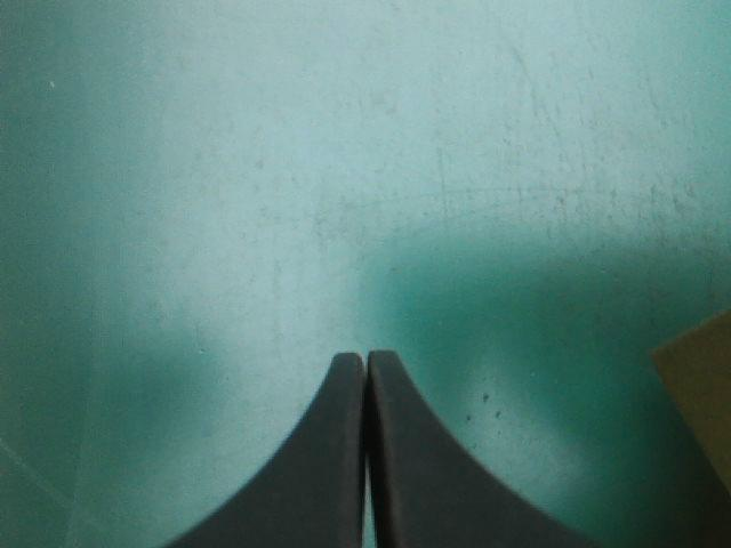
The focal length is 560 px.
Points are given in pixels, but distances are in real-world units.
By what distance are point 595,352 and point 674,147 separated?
0.485ft

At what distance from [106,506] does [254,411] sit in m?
0.061

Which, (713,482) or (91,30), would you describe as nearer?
(91,30)

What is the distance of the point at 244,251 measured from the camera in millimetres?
242

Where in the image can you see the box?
(699, 394)

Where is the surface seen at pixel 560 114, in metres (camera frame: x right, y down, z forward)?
(0.115, -0.076, 0.327)

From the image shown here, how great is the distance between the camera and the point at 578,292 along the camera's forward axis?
313 millimetres

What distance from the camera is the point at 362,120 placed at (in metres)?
0.274

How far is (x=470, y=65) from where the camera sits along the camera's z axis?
0.305 metres

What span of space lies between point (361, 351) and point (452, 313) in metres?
0.053

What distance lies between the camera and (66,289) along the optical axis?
8.38 inches

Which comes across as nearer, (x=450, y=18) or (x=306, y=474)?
(x=306, y=474)

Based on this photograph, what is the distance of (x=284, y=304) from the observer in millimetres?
246

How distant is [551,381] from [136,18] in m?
0.261

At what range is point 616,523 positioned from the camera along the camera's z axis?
0.987 ft

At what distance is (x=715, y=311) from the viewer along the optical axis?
354mm

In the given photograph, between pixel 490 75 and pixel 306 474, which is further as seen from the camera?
pixel 490 75

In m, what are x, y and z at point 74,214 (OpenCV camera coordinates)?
(-0.109, -0.012, 0.218)
